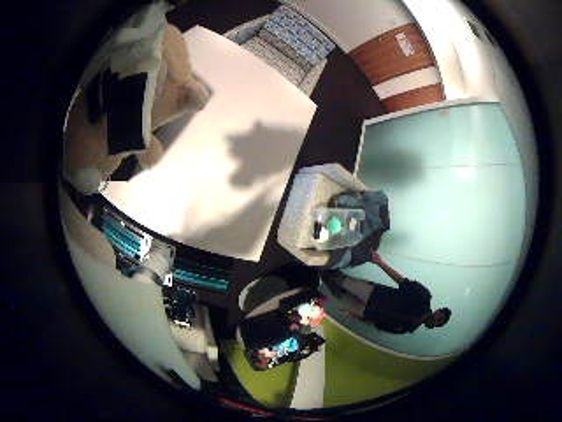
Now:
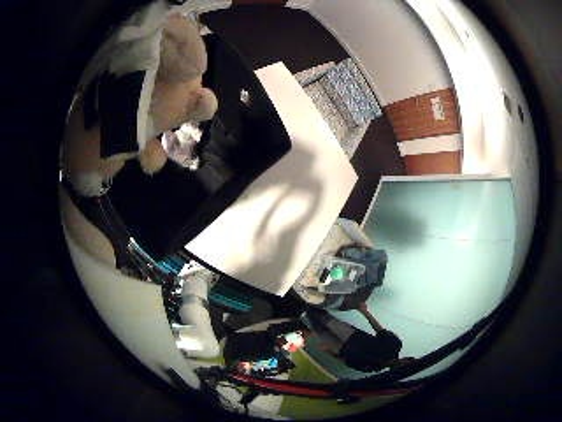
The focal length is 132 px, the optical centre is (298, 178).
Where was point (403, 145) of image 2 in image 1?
[378, 87]
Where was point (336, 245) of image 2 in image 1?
[325, 195]
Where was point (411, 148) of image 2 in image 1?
[388, 88]
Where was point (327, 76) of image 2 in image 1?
[265, 28]
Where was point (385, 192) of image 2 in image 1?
[370, 134]
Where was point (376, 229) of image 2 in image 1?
[370, 174]
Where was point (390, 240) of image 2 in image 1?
[388, 182]
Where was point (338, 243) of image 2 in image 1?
[326, 193]
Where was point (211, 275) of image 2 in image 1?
[167, 247]
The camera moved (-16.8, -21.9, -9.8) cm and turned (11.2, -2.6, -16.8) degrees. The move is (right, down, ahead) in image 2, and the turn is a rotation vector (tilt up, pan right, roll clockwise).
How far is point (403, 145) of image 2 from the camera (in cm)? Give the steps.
Match in image 1: (378, 87)
Lens distortion: too large to triangulate
Depth by eye ≈ 371.4 cm
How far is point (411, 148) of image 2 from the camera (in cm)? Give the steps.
Match in image 1: (388, 88)
Lens distortion: too large to triangulate
Depth by eye ≈ 354.5 cm
